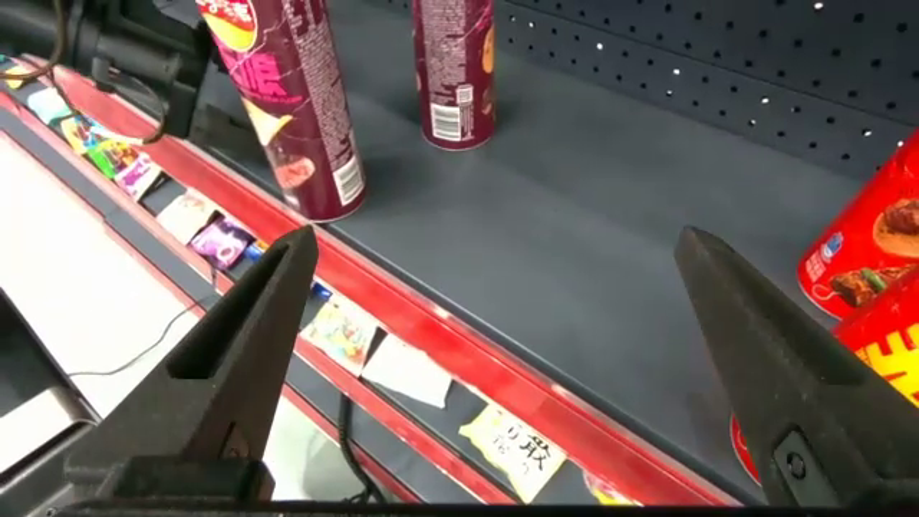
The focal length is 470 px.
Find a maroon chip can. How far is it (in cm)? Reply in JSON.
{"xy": [273, 33], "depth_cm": 23.8}
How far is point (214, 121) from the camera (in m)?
0.433
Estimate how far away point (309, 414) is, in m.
1.138
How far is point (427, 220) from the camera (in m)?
0.361
